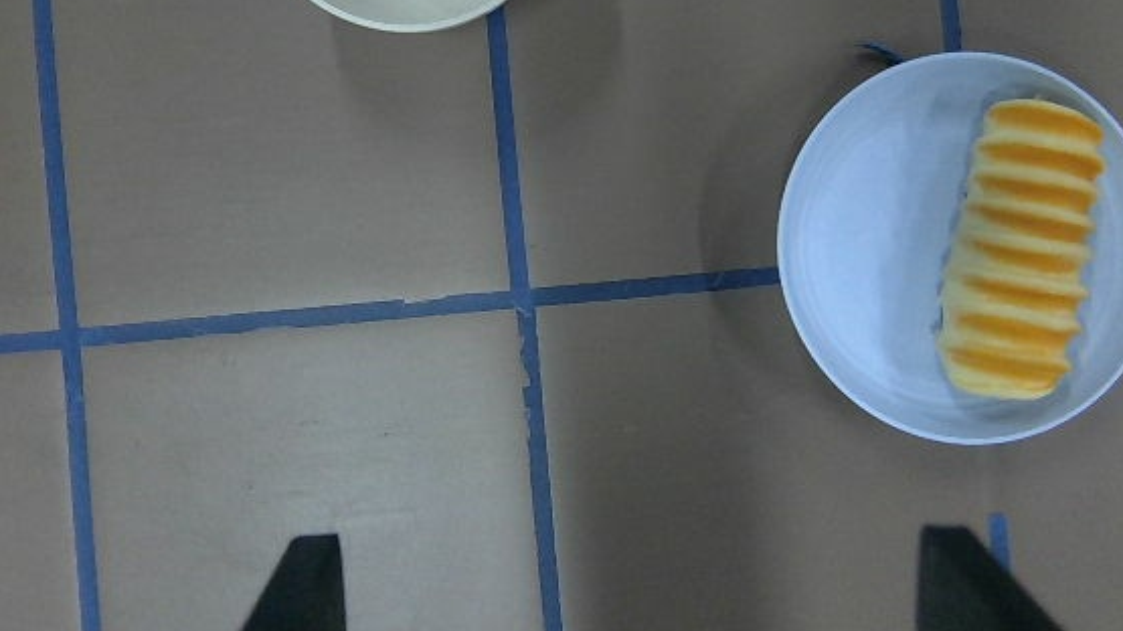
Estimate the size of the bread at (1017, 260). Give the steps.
Actual size ≈ 14.8 cm
Edge pixels: (998, 395), (1040, 103)
Size in the image = √((1040 − 998)² + (395 − 103)²) = 295 px
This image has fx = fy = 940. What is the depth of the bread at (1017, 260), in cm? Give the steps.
Distance from the camera = focal length × actual size / size in the image = 940 × 14.8 / 295 = 47.2 cm
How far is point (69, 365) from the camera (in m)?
0.50
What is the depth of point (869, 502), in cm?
50.1
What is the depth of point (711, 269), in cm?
50.3
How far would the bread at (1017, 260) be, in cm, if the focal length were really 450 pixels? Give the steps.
Distance from the camera = focal length × actual size / size in the image = 450 × 14.8 / 295 = 22.6 cm
